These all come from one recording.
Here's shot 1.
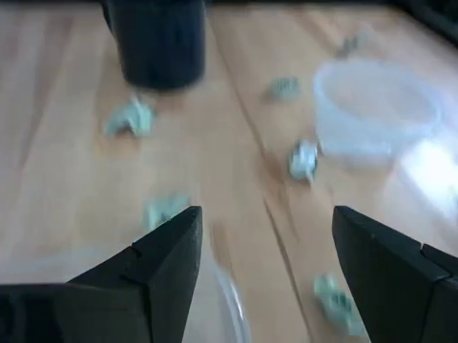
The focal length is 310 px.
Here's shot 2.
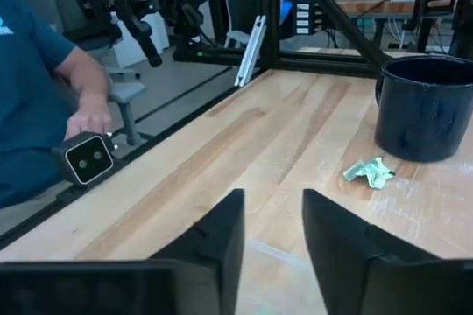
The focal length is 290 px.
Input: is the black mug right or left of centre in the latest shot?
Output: right
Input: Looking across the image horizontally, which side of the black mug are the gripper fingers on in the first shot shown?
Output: right
